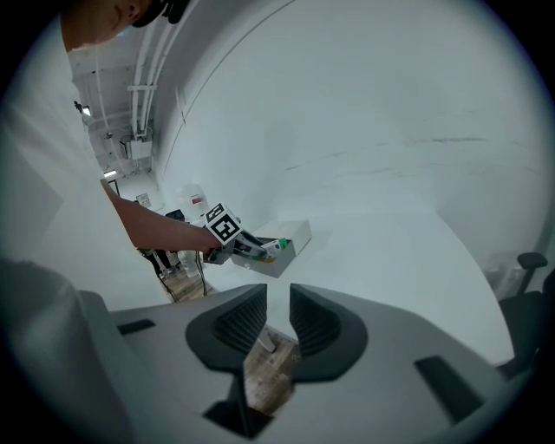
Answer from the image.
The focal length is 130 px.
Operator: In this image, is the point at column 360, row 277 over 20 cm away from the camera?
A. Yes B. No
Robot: A
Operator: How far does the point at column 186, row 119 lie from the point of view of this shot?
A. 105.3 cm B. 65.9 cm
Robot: A
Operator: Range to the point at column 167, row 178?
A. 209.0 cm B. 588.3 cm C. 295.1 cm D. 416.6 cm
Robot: A
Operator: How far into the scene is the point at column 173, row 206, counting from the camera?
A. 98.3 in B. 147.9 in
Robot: A
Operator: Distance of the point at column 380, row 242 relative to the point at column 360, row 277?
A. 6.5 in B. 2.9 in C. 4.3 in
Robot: A
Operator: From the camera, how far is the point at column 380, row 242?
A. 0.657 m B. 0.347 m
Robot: B
